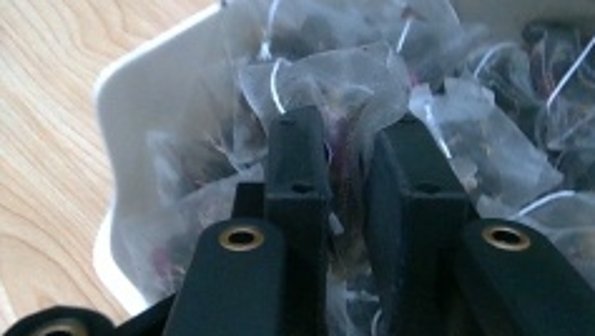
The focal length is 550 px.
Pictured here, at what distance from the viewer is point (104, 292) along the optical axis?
0.728 ft

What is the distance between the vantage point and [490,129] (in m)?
0.156

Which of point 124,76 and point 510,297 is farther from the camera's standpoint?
point 124,76

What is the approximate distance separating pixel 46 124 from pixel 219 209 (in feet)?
0.539

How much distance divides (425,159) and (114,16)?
291mm

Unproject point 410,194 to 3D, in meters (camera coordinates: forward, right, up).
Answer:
(0.077, 0.016, -0.004)

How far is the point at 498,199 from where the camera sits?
0.146 meters

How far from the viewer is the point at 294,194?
0.079 metres

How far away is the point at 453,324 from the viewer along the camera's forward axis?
7.8cm

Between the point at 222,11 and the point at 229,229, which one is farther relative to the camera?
the point at 222,11

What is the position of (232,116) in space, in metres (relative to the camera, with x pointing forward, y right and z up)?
(0.168, -0.020, 0.016)

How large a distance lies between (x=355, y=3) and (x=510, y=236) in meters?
0.142

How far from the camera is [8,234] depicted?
0.773 feet

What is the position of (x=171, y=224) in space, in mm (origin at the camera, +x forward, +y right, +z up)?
(163, -37, -17)

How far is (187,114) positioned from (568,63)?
11.3 centimetres

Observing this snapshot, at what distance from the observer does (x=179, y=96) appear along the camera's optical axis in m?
0.161

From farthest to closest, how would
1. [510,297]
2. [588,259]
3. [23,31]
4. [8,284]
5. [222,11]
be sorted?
[23,31] > [8,284] > [222,11] > [588,259] > [510,297]

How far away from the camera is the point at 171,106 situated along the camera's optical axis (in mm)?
161

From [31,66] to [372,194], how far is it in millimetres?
268

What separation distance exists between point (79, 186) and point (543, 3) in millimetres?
206

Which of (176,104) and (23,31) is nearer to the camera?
(176,104)

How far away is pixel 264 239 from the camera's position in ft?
0.240

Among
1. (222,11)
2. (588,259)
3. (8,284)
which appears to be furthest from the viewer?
(8,284)
